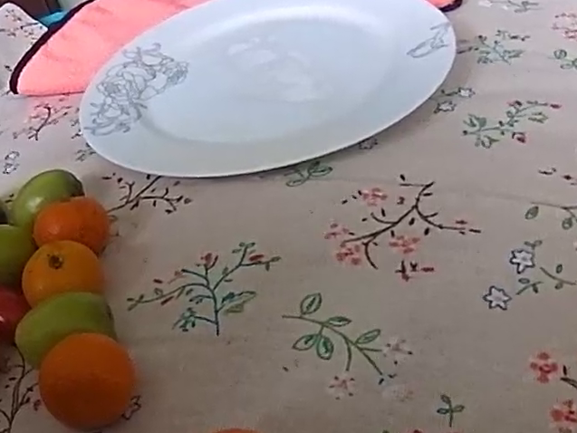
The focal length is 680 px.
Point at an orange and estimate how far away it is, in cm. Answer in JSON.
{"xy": [87, 375], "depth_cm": 20.8}
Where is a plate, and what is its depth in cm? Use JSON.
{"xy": [283, 72], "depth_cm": 35.0}
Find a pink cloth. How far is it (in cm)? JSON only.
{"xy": [62, 64], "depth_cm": 41.6}
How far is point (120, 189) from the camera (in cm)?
31.7
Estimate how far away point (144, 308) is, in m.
0.256
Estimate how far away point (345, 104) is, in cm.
31.1
